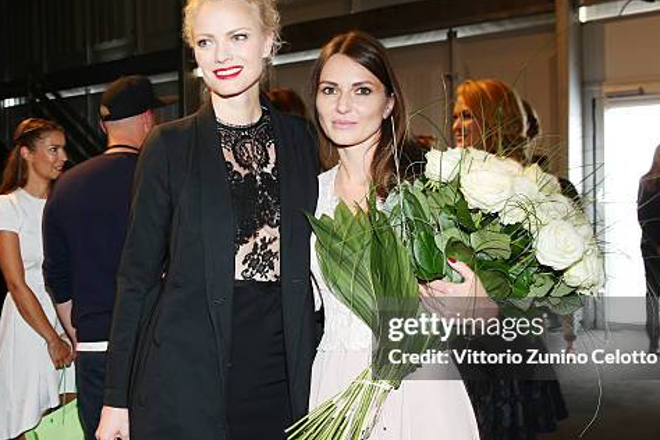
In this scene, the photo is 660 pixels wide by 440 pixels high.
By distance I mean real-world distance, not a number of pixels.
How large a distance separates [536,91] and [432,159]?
6090 mm

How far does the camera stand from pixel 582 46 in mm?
7538

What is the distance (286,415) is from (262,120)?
27.2 inches

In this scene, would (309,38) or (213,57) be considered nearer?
(213,57)

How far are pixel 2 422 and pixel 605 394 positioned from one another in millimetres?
4188

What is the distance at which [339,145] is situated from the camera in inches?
84.1

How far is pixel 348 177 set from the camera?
2.15 metres

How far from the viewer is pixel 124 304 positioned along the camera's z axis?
2.03m

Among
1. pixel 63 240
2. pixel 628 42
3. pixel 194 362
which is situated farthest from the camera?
pixel 628 42

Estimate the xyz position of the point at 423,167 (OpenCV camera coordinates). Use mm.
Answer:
(216, -120, 2136)

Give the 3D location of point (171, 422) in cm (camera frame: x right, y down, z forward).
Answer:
(-34, 44, 199)

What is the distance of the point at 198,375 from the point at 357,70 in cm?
77

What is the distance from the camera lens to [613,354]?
2130mm

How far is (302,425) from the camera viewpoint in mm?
2008

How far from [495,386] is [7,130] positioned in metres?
11.4

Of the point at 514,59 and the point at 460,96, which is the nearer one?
the point at 460,96

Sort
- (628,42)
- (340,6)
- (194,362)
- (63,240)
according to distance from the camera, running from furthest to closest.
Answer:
(340,6), (628,42), (63,240), (194,362)

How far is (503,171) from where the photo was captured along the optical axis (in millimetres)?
1802

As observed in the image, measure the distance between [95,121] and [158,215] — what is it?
10.1m

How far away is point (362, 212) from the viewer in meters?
1.90

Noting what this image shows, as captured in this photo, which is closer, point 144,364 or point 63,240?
point 144,364

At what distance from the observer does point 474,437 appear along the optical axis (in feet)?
6.66

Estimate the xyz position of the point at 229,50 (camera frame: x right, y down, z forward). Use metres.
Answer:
(-0.22, -0.38, 2.06)
